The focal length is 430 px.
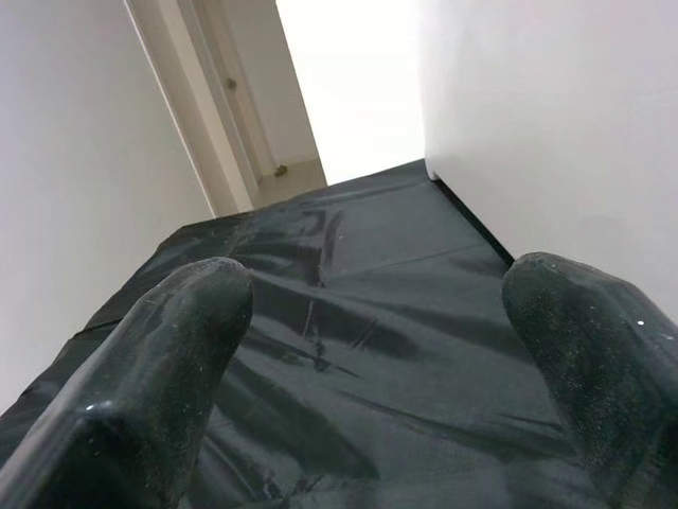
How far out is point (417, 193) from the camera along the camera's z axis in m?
0.64

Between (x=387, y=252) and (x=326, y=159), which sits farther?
(x=326, y=159)

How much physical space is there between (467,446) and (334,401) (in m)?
0.10

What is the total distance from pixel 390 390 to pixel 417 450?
0.05 metres

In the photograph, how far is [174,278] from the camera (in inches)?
3.19

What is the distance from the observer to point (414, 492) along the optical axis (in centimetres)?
23.0

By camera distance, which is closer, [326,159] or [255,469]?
[255,469]

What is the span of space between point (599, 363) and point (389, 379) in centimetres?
24.7

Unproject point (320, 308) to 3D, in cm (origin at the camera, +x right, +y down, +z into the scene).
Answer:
(-2.2, 5.0, 41.0)

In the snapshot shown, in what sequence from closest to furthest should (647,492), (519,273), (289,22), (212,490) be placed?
(647,492) < (519,273) < (212,490) < (289,22)

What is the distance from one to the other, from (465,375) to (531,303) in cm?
22.0

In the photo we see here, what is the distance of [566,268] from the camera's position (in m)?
0.08

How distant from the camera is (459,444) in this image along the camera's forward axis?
0.814ft

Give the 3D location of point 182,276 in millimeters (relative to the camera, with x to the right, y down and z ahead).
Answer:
(-31, 4, 81)

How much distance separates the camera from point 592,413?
7.2 centimetres

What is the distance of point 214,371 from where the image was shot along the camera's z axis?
79 mm

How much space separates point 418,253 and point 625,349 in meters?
0.40

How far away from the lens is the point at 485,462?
23.6cm

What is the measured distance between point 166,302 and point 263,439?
0.25 m

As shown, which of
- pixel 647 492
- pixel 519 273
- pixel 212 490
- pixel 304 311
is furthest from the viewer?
pixel 304 311

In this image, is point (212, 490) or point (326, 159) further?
point (326, 159)

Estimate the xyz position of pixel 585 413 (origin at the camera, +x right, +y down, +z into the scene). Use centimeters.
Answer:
(4.2, 2.7, 7.4)

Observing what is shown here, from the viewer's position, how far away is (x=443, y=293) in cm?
38.2
